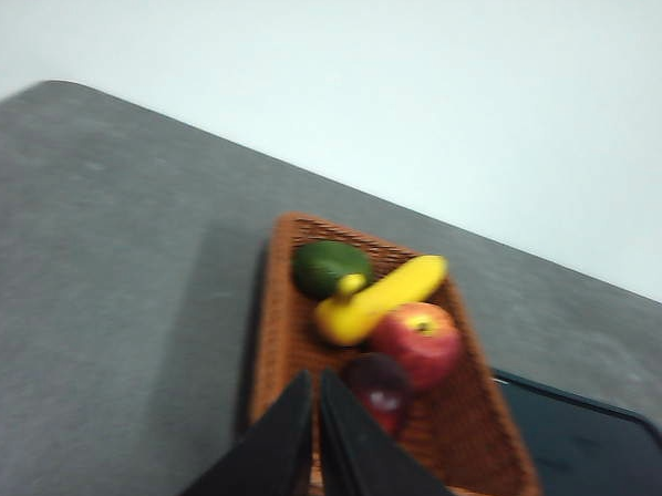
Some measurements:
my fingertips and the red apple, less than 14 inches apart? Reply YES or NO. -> YES
